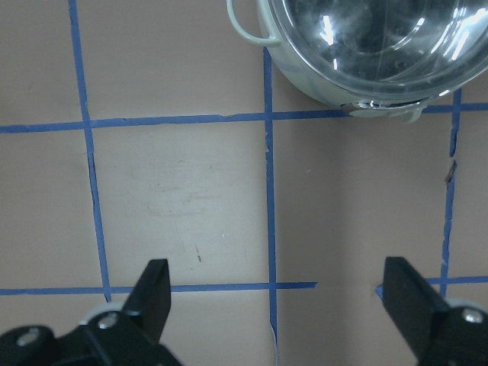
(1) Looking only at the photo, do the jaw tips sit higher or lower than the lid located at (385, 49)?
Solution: The jaw tips are lower in the photo.
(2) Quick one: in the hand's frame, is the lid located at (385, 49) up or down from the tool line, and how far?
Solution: It's 13.2cm up in the gripper's frame.
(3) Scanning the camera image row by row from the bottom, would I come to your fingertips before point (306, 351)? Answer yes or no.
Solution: No.
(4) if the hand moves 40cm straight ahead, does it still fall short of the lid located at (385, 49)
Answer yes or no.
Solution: no
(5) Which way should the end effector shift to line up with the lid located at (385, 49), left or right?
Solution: Easy: right.
